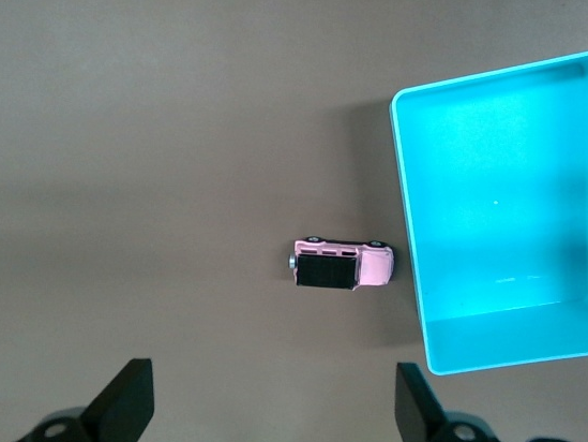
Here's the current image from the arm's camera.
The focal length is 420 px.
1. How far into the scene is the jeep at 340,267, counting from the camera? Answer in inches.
Around 19.5 in.
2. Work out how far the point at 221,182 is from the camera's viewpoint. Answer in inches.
Around 19.2 in.
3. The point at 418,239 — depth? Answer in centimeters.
Around 50.4 cm.
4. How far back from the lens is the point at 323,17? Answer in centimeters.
Around 43.1 cm.
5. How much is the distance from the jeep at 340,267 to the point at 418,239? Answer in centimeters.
Around 10.3 cm.
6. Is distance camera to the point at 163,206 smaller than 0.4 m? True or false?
False.
